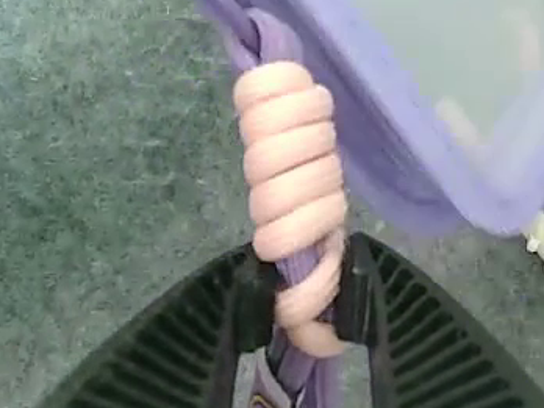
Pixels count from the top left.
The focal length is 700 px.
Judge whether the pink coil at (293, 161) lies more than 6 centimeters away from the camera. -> yes
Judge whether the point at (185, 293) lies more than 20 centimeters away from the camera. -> no
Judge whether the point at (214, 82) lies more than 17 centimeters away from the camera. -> yes
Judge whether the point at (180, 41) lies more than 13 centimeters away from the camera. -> yes
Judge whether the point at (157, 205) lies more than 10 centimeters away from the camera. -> yes
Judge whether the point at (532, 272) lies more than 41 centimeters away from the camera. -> no
